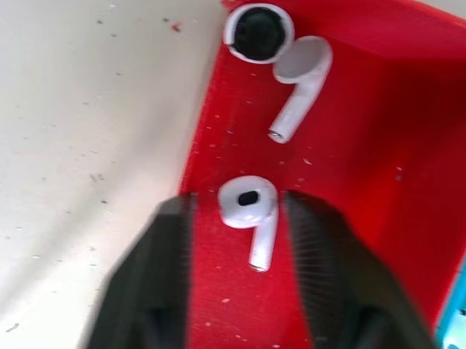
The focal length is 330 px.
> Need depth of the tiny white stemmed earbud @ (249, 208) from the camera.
10.9 centimetres
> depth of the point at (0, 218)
12.0 centimetres
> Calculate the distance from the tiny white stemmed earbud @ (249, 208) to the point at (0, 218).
9.5 centimetres
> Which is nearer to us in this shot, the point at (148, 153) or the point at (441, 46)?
the point at (441, 46)
